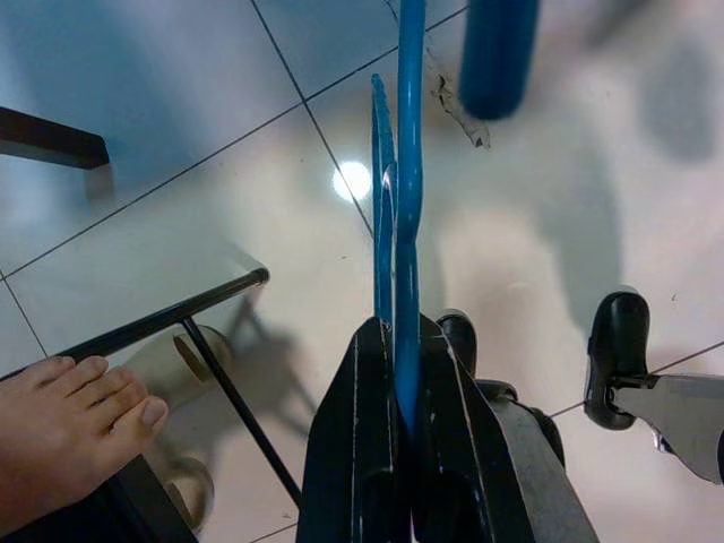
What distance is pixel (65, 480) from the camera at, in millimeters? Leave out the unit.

292

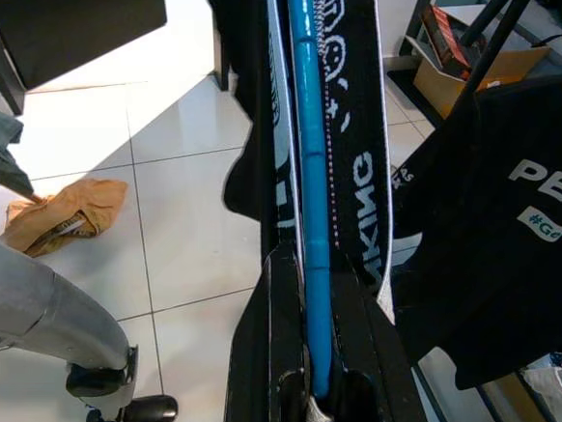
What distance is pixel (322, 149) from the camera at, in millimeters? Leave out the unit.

76

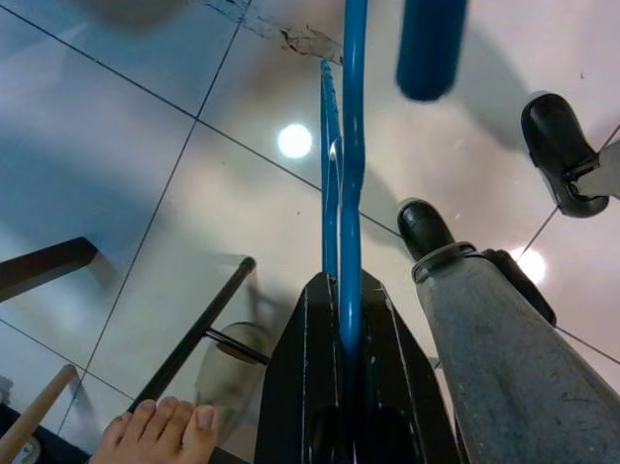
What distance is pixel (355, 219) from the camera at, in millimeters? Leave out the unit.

77

